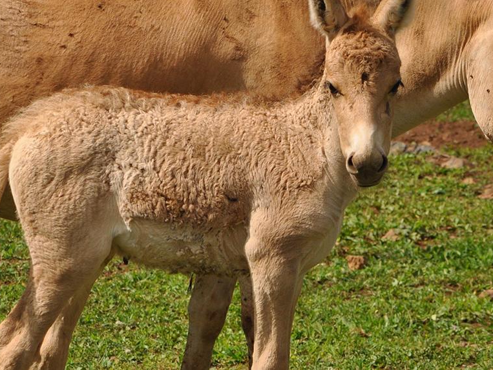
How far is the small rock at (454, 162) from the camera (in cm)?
2290.6
